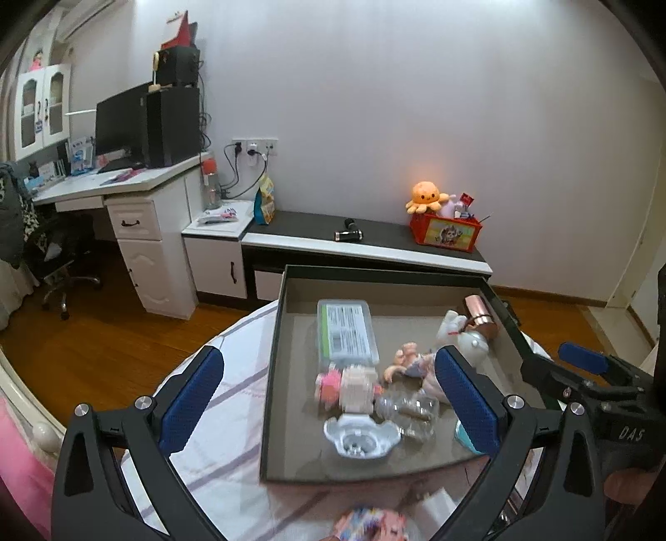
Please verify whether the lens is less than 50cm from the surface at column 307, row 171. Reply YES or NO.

NO.

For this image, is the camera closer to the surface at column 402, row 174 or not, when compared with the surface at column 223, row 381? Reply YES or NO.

NO.

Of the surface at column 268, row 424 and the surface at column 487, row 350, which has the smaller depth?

surface at column 268, row 424

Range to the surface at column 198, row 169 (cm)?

106.9

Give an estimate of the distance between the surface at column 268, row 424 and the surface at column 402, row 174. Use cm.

127.9

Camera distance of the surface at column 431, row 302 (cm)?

33.5

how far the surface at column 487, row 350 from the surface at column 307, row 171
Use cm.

118.7

